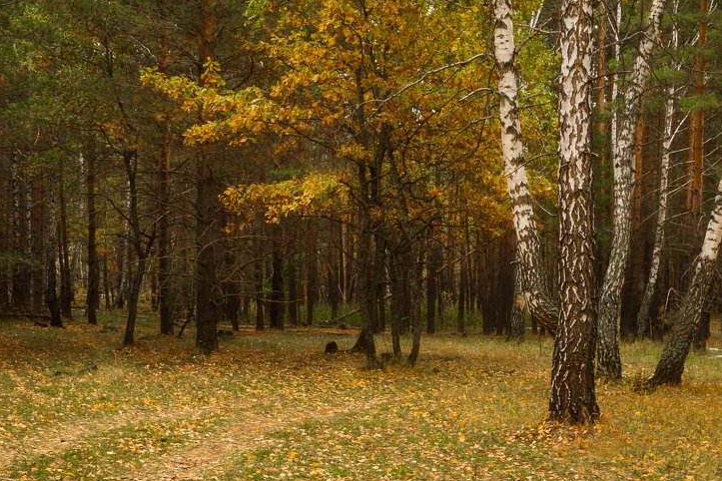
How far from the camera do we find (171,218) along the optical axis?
2250 cm

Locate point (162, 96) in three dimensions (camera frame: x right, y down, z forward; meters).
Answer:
(-5.16, -3.74, 18.85)

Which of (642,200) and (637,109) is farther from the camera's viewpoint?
(642,200)

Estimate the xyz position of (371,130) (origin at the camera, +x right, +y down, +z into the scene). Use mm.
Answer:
(257, -2535, 16616)

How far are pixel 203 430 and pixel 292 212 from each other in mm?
7180

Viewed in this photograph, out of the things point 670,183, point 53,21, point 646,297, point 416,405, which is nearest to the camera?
point 416,405

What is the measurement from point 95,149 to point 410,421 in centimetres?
1483

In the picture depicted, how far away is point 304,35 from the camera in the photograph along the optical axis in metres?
17.3

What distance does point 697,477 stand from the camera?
7.99m

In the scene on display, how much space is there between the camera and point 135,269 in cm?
2081

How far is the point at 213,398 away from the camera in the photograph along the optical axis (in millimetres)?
13355

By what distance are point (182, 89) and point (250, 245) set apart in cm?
813

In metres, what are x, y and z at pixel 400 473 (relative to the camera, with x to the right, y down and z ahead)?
(0.47, 2.77, 8.41)

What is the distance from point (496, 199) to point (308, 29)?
6.17 meters

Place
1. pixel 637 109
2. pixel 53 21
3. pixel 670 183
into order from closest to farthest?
pixel 637 109
pixel 53 21
pixel 670 183

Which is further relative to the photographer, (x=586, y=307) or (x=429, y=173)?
(x=429, y=173)

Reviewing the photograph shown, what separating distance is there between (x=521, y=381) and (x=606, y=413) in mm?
4214

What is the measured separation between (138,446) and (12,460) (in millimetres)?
1573

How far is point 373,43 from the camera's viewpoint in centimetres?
1622

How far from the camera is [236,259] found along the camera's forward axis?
23041 mm

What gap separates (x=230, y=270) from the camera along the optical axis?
20.8 m

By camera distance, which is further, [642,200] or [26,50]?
[642,200]

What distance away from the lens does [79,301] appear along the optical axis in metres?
48.9
